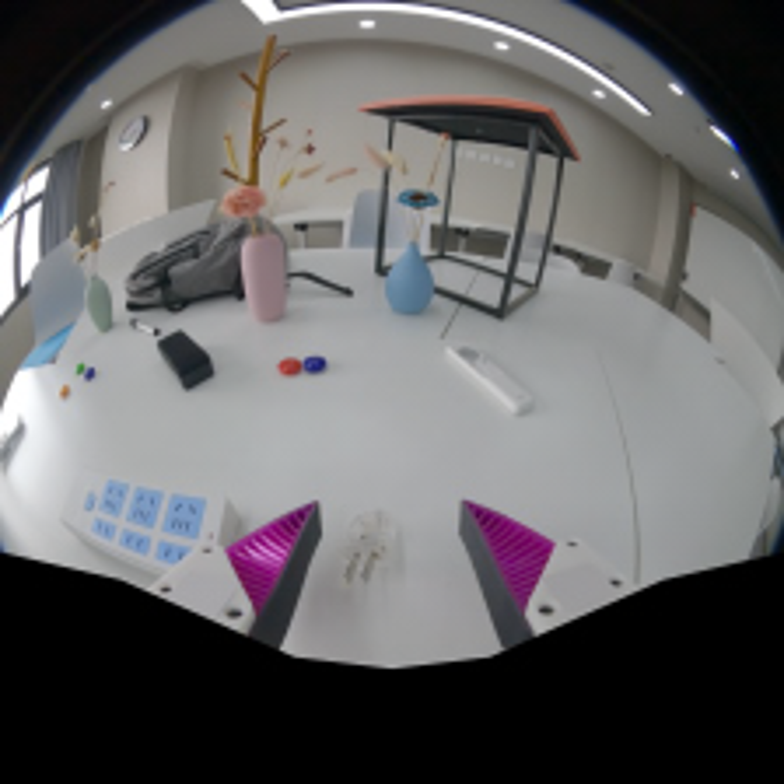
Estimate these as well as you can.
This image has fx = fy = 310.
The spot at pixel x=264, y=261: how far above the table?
It's 11.1 centimetres up.
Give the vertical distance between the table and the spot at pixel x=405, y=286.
It's 5.7 centimetres up.
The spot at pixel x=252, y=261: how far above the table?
It's 11.4 centimetres up.
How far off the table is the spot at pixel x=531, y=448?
Its height is 0.0 centimetres.
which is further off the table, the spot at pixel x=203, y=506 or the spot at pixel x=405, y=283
The spot at pixel x=405, y=283 is higher.
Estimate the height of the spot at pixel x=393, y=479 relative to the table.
Its height is 0.0 centimetres.
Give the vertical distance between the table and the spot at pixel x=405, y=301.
It's 2.9 centimetres up.
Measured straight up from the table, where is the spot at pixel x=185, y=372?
It's 2.8 centimetres up.
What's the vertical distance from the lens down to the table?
It's 23.1 centimetres up.
